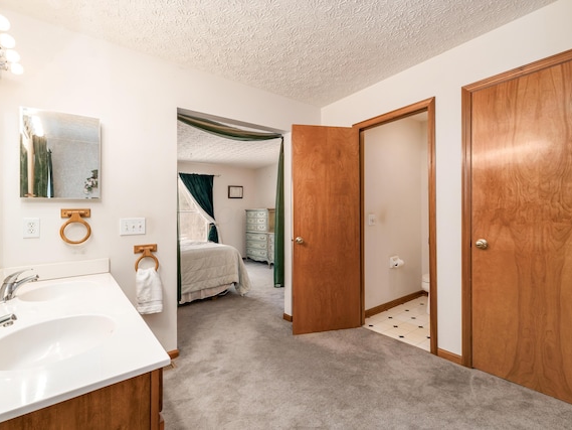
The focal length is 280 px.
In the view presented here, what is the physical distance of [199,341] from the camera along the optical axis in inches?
96.6

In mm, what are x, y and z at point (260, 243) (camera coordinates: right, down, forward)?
(-601, 663, 6492)

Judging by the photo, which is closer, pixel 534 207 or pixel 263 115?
pixel 534 207

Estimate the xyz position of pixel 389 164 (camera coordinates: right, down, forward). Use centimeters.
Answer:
(125, -61, 338)

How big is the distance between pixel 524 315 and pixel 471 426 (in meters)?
0.79

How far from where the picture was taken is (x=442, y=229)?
220cm

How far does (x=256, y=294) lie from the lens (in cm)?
405

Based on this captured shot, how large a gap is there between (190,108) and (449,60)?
2.07 m

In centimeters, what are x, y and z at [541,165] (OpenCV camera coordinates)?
(158, -31, 175)

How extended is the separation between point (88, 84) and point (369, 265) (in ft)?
9.80

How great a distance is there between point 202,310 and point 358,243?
2.02 m

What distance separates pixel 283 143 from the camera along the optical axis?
3.04 meters

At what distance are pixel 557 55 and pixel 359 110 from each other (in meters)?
1.43

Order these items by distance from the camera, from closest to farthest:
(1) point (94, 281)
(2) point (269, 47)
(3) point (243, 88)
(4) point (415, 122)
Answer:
(1) point (94, 281), (2) point (269, 47), (3) point (243, 88), (4) point (415, 122)

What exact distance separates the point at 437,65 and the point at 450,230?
129cm

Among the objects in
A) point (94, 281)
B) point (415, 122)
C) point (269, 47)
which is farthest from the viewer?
point (415, 122)

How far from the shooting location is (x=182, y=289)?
352 centimetres

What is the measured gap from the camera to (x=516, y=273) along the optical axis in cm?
185

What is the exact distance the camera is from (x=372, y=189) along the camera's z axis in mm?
3172

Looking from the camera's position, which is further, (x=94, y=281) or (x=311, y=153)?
(x=311, y=153)

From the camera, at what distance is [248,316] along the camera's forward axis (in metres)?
3.12

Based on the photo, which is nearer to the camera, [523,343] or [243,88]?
[523,343]

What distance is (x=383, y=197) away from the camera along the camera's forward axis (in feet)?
10.8
